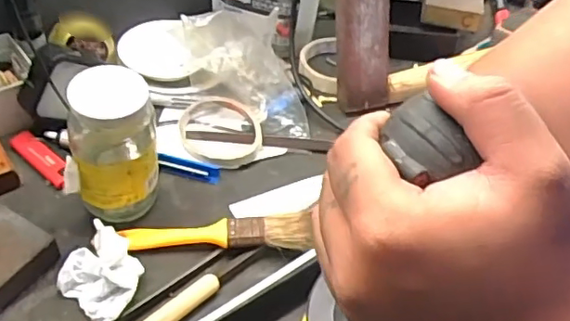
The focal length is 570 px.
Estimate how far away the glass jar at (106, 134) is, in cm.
49.0
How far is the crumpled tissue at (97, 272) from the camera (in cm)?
47.1
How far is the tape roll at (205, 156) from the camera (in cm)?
59.9
